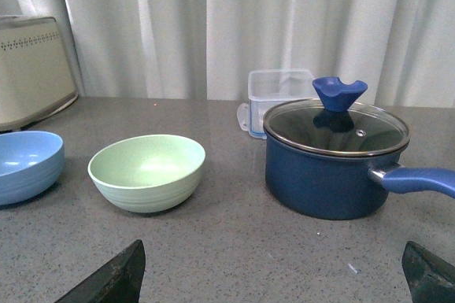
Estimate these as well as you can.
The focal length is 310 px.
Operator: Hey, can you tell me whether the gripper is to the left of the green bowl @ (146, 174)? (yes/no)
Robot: no
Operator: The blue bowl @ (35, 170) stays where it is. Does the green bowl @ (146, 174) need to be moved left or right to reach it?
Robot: left
